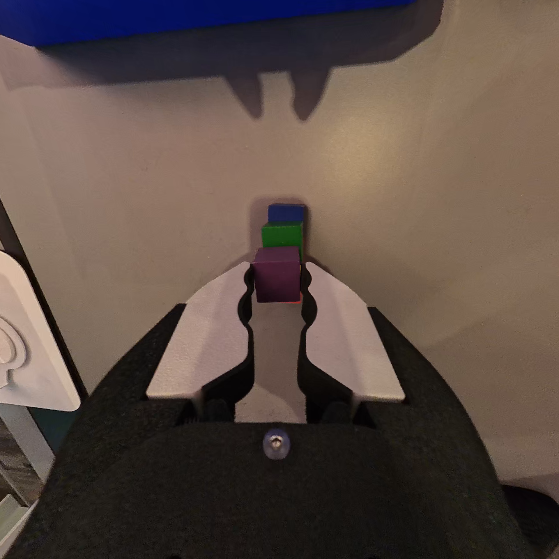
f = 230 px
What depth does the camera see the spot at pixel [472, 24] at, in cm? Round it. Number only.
14
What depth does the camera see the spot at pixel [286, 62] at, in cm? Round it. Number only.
16
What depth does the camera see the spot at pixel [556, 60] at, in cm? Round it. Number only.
14
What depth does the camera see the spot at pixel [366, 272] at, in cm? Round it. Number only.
20
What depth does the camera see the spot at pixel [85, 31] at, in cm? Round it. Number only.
15
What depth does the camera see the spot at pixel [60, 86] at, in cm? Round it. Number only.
18
